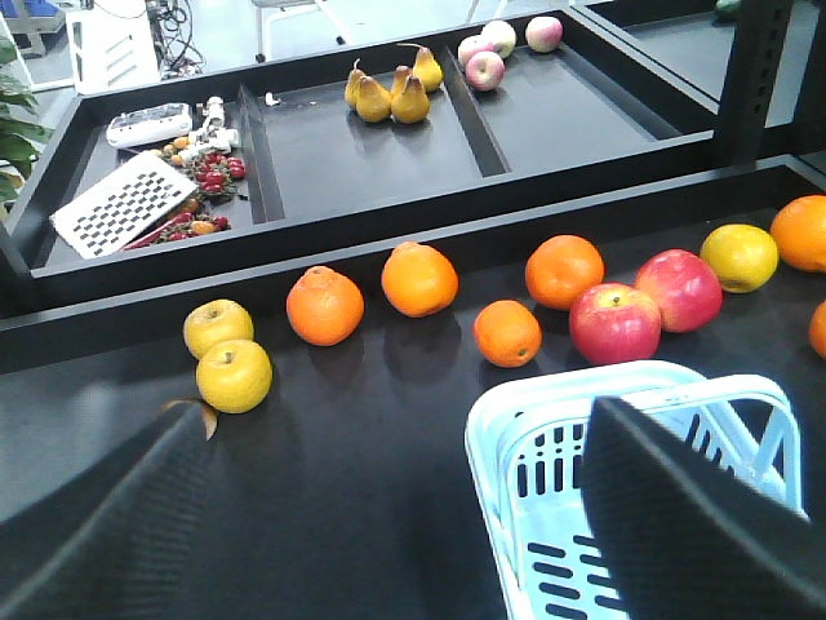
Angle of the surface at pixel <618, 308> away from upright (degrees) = 78°
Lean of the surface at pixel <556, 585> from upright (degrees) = 88°
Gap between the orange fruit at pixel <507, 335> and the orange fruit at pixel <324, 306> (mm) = 142 millimetres
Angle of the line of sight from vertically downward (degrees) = 49°
